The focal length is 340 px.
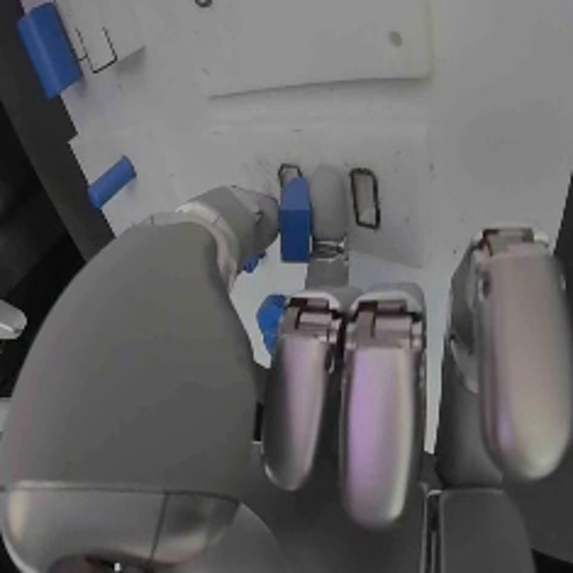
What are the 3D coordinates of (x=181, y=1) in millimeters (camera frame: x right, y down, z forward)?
(-44, -100, 115)

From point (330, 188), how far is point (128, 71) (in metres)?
0.15

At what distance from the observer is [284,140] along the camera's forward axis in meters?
0.13

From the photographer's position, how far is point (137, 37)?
5.79 inches

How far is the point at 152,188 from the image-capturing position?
0.22m

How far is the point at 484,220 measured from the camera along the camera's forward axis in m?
0.11

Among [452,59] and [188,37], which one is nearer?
[452,59]

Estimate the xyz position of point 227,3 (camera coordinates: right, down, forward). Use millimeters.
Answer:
(-21, -88, 106)

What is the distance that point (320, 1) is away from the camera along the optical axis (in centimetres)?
9.0

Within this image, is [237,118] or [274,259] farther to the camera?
[274,259]

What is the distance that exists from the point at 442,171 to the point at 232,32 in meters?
0.09

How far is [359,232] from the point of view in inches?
5.59

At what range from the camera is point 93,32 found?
140mm

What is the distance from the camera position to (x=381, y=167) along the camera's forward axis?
0.380ft

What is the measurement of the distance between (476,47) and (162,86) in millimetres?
162

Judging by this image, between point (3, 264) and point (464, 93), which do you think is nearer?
point (464, 93)

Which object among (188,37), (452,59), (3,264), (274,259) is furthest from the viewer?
(3,264)

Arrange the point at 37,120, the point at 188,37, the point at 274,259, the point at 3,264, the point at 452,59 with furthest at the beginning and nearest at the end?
the point at 3,264 → the point at 37,120 → the point at 274,259 → the point at 188,37 → the point at 452,59

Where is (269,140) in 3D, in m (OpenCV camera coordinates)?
(-0.007, -0.052, 0.138)

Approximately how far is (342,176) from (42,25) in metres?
0.23

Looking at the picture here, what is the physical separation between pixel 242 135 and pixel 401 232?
0.08 meters

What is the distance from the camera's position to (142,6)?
13.5 cm

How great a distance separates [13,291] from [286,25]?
1365mm
